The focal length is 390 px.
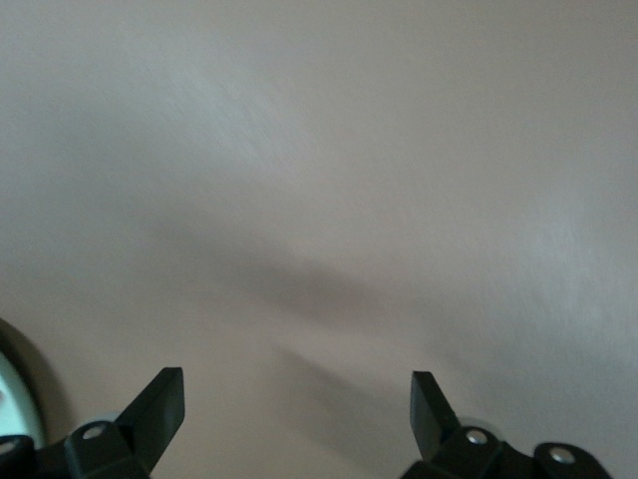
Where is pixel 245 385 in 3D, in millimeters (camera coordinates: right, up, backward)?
(-46, -85, -230)

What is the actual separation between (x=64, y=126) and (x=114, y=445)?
205 mm

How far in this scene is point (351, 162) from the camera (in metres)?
0.213

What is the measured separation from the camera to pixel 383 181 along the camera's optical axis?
0.212 m

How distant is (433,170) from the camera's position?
0.684 feet

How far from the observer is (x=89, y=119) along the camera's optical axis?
0.750 ft

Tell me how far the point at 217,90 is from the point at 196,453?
0.716 feet

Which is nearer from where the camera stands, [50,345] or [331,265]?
[331,265]

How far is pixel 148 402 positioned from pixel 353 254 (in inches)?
5.00

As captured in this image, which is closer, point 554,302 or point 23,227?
point 554,302

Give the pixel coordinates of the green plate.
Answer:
(12, 383)

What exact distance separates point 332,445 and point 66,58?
0.278 meters

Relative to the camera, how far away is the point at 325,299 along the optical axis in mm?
220

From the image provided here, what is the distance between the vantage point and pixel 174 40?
0.219 meters

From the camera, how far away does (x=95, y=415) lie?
9.55 inches

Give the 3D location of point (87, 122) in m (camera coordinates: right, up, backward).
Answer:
(-0.140, 0.073, -0.229)

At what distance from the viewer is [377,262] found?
216 mm
